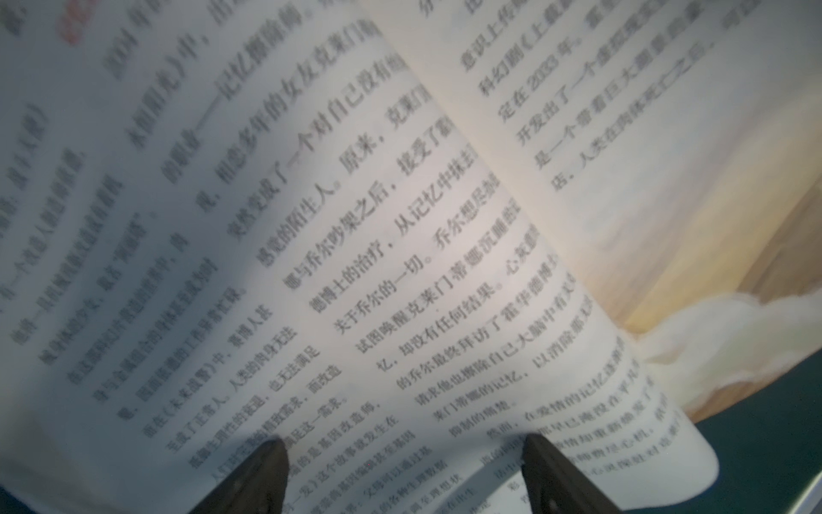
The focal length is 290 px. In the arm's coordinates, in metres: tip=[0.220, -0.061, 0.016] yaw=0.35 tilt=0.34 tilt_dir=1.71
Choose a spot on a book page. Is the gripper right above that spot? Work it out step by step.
Book page: pixel (275, 264)
Spot straight below the gripper: (407, 428)
Error right in the image ≈ -0.033 m
Error up in the image ≈ 0.053 m
Image right, in the arm's axes = (cos(yaw), sin(yaw)) = (cos(0.35), sin(0.35)) = (0.939, 0.343)
Image up, in the arm's axes = (-sin(yaw), cos(yaw)) = (-0.343, 0.939)
Move = error right × image right + error up × image up = -0.033 × (0.939, 0.343) + 0.053 × (-0.343, 0.939) = (-0.049, 0.038) m
Target = tip + move = (0.220, -0.061) + (-0.049, 0.038) = (0.171, -0.023) m
Distance to move = √((-0.049)² + 0.038²) = 0.062 m
Lined up (within 0.02 m)? 0.062 ≥ 0.02, so no
